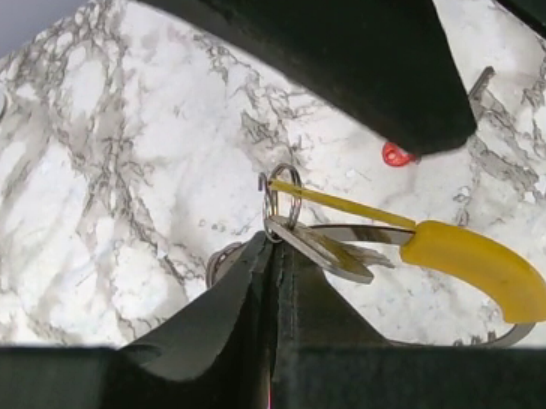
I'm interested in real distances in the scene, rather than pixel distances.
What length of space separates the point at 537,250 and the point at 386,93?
0.251 meters

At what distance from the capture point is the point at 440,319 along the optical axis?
327 mm

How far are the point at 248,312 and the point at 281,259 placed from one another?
30mm

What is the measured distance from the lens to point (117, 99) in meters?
0.547

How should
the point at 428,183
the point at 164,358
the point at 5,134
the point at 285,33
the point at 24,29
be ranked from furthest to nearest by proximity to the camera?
the point at 24,29 → the point at 5,134 → the point at 428,183 → the point at 285,33 → the point at 164,358

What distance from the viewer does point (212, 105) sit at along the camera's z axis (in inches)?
19.36

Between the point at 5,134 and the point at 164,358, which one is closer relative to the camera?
the point at 164,358

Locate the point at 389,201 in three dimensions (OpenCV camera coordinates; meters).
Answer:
(0.075, -0.002, 0.378)

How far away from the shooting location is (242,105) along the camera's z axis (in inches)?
18.76

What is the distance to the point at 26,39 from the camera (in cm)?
70.6

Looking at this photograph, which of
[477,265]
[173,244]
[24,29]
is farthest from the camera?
[24,29]

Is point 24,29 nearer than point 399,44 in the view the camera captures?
No

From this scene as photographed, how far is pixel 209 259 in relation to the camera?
410mm

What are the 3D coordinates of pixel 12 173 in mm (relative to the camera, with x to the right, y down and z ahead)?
(-240, -30, 555)

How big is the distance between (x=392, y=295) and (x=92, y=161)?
0.299 meters

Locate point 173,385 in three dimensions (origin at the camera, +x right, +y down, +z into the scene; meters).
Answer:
(-0.007, 0.013, 0.043)

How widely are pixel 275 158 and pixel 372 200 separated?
8.8cm

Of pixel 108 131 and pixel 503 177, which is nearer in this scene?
pixel 503 177

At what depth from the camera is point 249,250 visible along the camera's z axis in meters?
0.129

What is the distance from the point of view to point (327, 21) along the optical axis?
0.113 meters

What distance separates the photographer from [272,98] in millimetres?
467

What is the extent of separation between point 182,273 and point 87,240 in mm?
100

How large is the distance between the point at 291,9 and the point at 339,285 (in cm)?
26.7
